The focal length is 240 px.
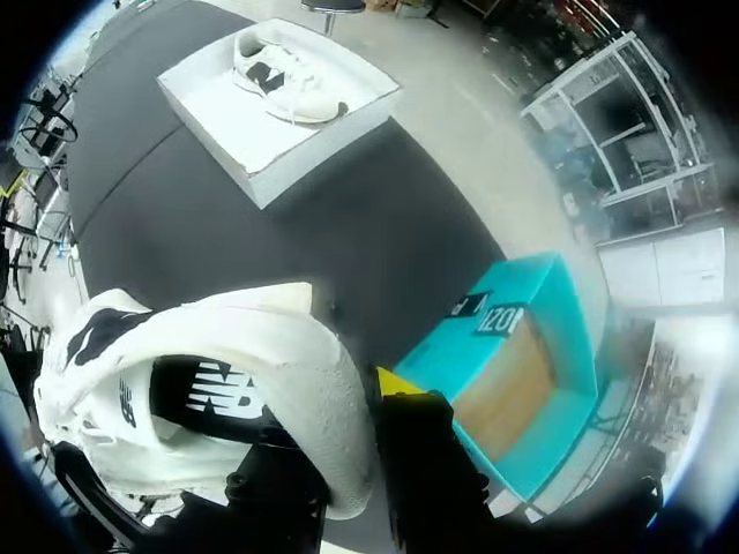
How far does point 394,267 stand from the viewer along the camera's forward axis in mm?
376

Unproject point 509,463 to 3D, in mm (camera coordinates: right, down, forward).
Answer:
(337, 418, 359)

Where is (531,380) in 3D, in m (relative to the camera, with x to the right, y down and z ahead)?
(0.381, 0.225, 0.417)

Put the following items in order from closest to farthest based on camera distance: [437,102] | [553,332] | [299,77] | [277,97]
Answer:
1. [299,77]
2. [277,97]
3. [553,332]
4. [437,102]

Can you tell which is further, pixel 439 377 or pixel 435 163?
pixel 435 163

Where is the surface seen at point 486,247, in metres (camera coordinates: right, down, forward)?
(0.236, -0.062, 0.419)

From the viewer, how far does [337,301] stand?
0.354 meters

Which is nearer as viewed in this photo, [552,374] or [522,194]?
[552,374]

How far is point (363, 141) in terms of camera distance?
1.256 ft

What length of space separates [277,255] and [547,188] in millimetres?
2233

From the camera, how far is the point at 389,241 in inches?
14.86

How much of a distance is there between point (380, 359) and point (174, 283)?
346mm

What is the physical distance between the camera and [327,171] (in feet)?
1.198

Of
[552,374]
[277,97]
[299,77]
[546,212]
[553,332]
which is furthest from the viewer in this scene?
[546,212]

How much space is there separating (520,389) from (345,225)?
0.489 meters

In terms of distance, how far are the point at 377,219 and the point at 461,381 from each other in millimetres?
264

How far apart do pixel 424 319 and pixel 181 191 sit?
1.518 feet

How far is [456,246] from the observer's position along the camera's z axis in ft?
1.325

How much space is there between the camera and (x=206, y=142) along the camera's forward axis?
0.287 metres

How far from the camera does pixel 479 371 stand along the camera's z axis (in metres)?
0.220

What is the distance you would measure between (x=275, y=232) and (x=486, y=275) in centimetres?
36.3

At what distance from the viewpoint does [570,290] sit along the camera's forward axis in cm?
27.7

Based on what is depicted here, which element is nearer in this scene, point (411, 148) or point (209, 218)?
point (209, 218)
